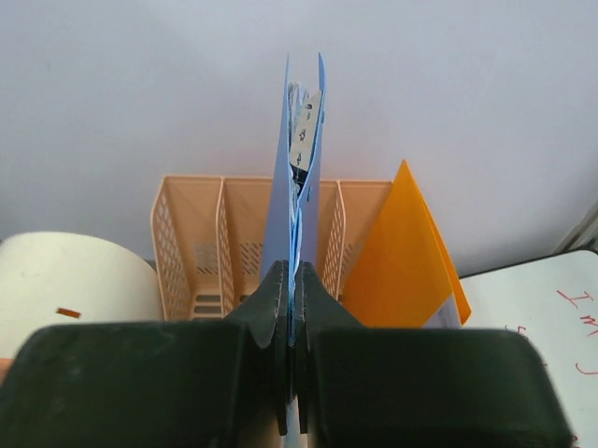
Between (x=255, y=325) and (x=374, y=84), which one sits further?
(x=374, y=84)

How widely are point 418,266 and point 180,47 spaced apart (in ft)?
1.263

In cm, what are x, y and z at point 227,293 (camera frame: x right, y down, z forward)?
(-11.1, 10.6, 55.6)

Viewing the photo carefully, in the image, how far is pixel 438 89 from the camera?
447mm

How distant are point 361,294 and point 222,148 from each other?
0.311m

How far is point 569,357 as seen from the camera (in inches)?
19.21

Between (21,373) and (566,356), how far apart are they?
24.51 inches

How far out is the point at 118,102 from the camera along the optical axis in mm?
503

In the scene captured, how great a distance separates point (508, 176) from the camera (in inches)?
20.69

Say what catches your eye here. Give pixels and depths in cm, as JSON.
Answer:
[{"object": "orange folder", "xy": [402, 261], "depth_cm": 45.5}]

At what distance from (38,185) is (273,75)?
1.547ft

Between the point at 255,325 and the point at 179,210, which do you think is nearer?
the point at 255,325

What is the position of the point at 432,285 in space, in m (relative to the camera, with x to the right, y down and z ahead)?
(0.136, 0.064, 0.378)

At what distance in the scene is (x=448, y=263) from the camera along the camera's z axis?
36.5 cm

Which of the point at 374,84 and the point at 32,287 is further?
the point at 374,84

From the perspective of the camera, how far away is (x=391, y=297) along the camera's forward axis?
47.2 centimetres

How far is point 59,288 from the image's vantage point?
0.393 meters

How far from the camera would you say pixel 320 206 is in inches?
21.20
